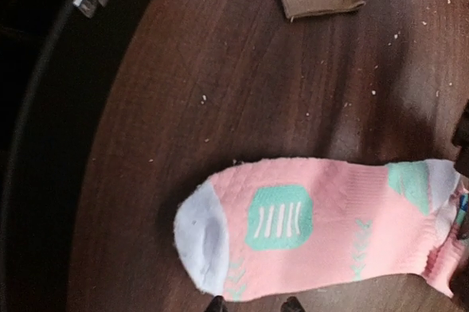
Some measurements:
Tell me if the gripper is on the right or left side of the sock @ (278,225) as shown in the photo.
Left
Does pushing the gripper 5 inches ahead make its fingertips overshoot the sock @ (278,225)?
Yes
